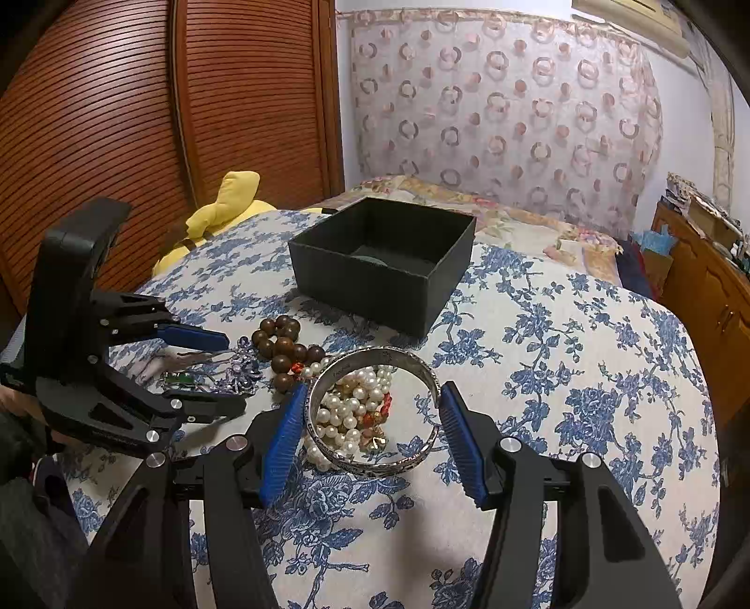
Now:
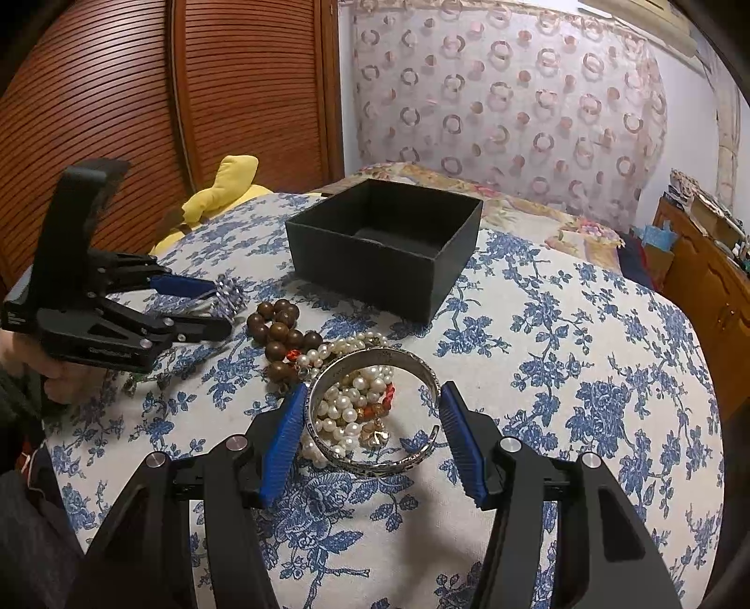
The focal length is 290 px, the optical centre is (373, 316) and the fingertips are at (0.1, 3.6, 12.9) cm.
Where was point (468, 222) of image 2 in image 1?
[461, 239]
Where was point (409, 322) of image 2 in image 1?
[405, 336]
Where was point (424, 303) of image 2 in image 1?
[419, 318]
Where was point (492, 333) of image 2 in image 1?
[485, 345]
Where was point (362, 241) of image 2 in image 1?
[360, 259]
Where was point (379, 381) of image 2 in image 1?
[377, 391]
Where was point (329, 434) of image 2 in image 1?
[331, 439]
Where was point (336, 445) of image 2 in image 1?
[338, 449]
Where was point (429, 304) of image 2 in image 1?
[424, 319]
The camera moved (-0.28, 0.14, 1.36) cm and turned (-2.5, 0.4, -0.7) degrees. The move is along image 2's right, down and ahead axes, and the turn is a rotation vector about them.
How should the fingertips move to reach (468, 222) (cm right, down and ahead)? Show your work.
Same point in image 1: (461, 239)
Lens distortion: small
With the camera's turn undone = (461, 239) rotated by (2.5, -0.4, 0.7) degrees = (461, 227)
Shift in x = 461 - 468 = -7 px, too small to triangulate
Estimated depth ≈ 20.5 cm
Right of the camera ≈ 7.2 cm
Down from the camera ≈ -7.2 cm
Offset = (right, down, depth) - fingertips = (7.2, -7.2, 20.5) - (0.1, 3.6, 12.9) = (7.1, -10.8, 7.6) cm
Between the fingers? no
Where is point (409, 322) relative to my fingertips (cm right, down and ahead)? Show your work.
Same point in image 1: (405, 336)
Lens distortion: small
With the camera's turn undone = (405, 336) rotated by (2.5, -0.4, 0.7) degrees = (403, 324)
Shift in x = 403 - 409 = -6 px, too small to triangulate
Estimated depth ≈ 20.9 cm
Right of the camera = (x - centre x) * depth / focal length = (409 - 373) * 20.9 / 290 = 2.6 cm
Down from the camera = (y - centre y) * depth / focal length = (322 - 316) * 20.9 / 290 = 0.4 cm
Offset = (right, down, depth) - fingertips = (2.6, 0.4, 20.9) - (0.1, 3.6, 12.9) = (2.5, -3.2, 8.0) cm
Between the fingers? no
